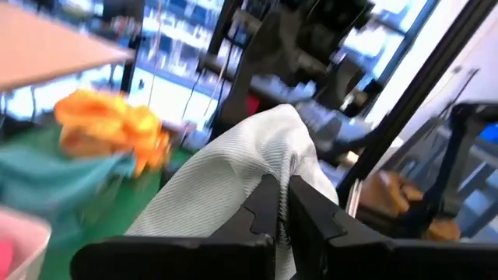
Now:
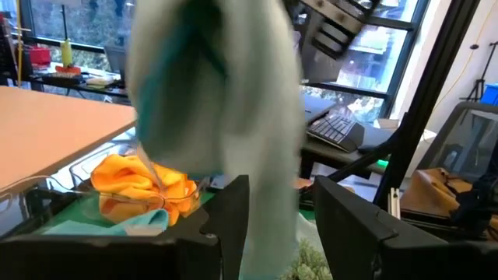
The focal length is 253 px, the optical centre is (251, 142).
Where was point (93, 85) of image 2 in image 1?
[69, 14]
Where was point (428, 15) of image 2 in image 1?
[425, 29]
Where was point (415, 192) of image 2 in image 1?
[372, 191]
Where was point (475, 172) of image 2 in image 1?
[426, 183]
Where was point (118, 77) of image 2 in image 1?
[100, 11]
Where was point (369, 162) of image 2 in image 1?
[340, 153]
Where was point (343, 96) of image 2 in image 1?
hidden
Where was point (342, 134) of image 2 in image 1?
[321, 122]
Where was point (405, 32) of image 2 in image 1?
[402, 37]
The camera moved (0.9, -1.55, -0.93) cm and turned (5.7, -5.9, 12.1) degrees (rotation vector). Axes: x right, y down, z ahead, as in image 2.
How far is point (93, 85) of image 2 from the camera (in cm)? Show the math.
Match in image 1: (69, 14)
Lens distortion: small
Corrected for the turn = (69, 14) rotated by (-5.7, 5.9, -12.1) degrees = (94, 85)
Parallax in x = 94 - 93 = 1 px, too small to triangulate
Depth ~ 180.9 cm
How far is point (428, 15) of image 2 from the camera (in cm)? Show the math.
Match in image 1: (425, 29)
Lens distortion: small
Corrected for the turn = (425, 29) rotated by (-5.7, 5.9, -12.1) degrees = (430, 14)
Parallax in x = 430 - 428 = 2 px, too small to triangulate
Depth ~ 271.2 cm
